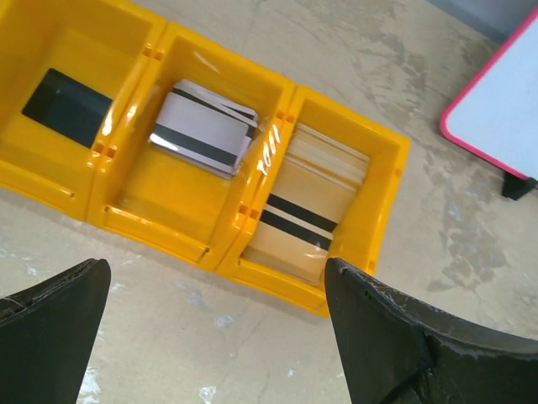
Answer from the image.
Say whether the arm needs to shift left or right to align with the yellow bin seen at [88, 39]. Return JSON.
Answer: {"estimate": "left"}
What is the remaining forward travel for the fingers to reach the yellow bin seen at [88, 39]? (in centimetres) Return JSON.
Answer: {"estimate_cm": 28.0}
